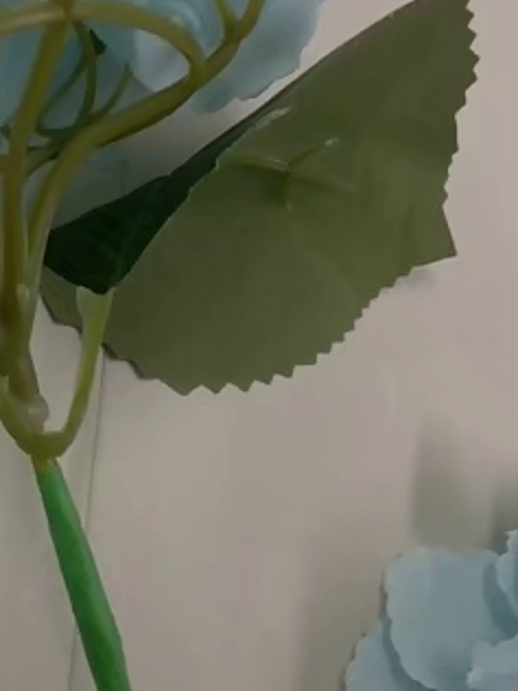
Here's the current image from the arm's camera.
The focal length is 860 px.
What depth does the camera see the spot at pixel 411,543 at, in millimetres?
about 186 millimetres
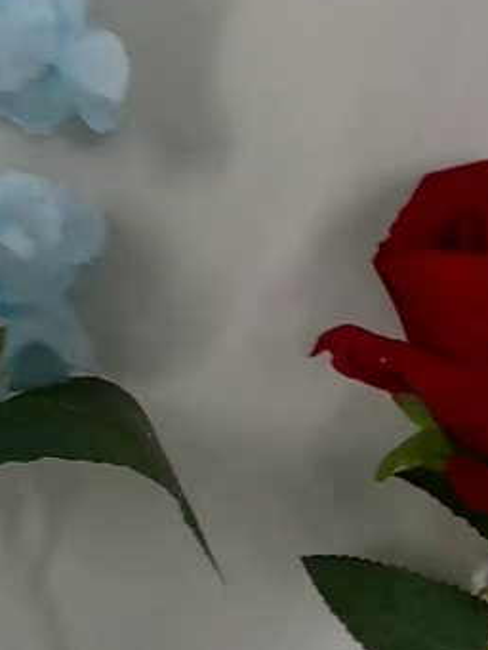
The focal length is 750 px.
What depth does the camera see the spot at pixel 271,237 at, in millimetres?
about 203 millimetres
